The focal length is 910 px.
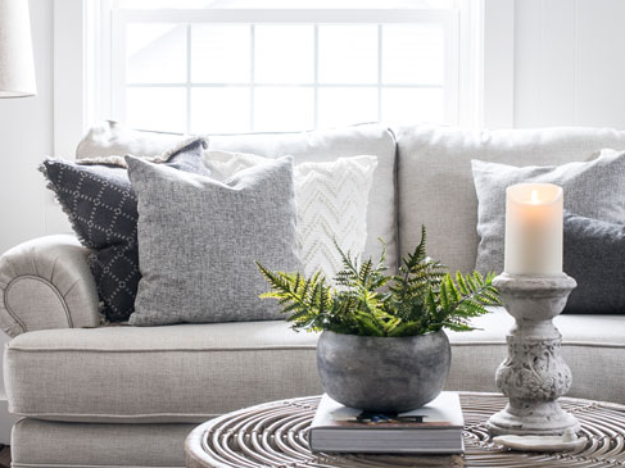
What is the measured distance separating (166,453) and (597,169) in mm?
1361

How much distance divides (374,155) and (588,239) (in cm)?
72

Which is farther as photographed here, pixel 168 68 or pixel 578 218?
pixel 168 68

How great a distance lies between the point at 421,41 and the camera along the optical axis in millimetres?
3351

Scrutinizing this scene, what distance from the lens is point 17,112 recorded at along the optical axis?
3.10 m

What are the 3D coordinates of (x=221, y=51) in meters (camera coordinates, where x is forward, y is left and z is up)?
(3.33, 0.33, 0.67)

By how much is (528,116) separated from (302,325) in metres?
2.18

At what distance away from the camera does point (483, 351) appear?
197 centimetres

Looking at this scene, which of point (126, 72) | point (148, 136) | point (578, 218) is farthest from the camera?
point (126, 72)

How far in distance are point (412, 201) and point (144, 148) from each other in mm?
809

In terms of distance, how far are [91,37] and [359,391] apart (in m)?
2.36

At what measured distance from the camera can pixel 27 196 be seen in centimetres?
310

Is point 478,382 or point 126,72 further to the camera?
point 126,72

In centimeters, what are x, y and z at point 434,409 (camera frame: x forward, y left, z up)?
(123, -16, -24)

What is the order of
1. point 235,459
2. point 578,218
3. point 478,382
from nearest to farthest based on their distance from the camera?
point 235,459
point 478,382
point 578,218

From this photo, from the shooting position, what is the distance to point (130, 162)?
222 centimetres

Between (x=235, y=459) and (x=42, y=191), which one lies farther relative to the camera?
(x=42, y=191)

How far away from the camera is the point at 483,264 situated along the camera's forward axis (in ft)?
8.16

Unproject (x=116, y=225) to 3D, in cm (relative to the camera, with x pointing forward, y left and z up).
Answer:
(225, 49, 2)

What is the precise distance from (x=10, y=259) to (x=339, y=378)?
1162mm

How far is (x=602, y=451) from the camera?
3.85 feet

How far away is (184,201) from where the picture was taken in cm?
218

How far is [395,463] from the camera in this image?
3.63 ft
